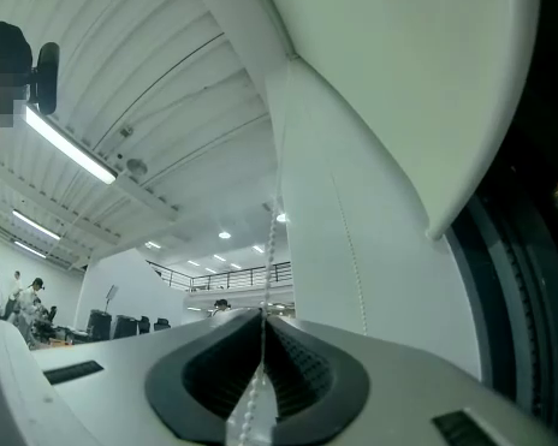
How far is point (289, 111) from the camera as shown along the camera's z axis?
1.675 feet

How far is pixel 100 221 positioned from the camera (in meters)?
2.225

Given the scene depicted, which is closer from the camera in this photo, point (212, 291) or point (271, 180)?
point (271, 180)

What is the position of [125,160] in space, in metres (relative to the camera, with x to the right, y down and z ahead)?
(-1.517, -0.636, 1.397)

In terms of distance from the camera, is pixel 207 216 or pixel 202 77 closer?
pixel 202 77

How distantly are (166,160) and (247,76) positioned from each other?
107.6 cm

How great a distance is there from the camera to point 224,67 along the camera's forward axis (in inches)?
36.77

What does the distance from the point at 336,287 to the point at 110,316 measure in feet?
15.981

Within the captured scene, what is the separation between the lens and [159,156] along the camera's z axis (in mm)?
1450

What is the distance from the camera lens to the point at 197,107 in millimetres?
1139

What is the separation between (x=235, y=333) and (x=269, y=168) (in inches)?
70.28

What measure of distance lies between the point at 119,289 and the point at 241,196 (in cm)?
390.8

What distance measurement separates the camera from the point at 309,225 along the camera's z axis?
306 millimetres

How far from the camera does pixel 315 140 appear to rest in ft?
1.305

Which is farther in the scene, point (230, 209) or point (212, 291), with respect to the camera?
point (212, 291)

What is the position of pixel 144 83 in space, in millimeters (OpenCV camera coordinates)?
(-916, -991, 882)

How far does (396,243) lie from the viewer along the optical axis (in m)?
0.236

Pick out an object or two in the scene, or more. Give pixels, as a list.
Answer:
- bead chain [269, 260]
